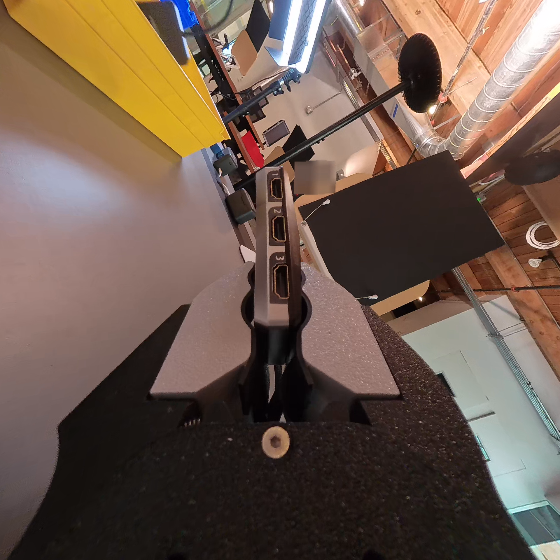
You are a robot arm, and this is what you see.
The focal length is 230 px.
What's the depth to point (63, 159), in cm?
19.7 centimetres from the camera.
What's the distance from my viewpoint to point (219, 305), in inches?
It's roughly 3.7 inches from the lens.
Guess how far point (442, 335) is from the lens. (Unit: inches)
165.5 inches.
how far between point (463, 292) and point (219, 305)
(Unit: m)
Close to 6.044 metres.
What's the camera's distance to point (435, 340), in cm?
422.8 centimetres.
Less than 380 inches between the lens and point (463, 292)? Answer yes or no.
yes
